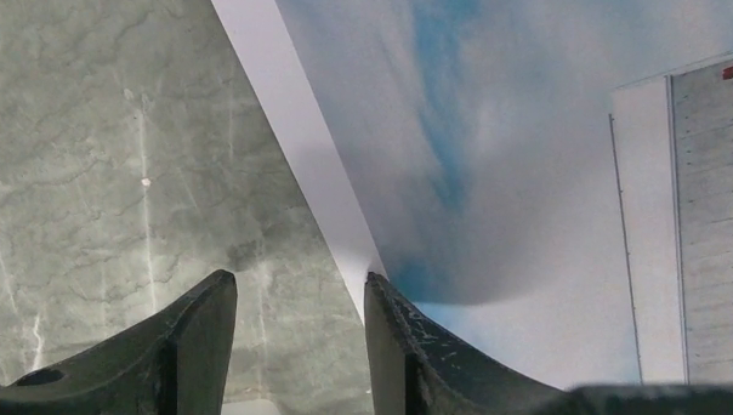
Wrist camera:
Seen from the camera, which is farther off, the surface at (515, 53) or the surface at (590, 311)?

surface at (590, 311)

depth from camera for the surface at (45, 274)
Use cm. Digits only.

16.0

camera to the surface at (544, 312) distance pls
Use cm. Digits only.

15.1

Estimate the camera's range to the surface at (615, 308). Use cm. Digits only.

14.8

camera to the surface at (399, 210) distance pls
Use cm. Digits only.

13.9

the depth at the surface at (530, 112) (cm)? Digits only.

12.2

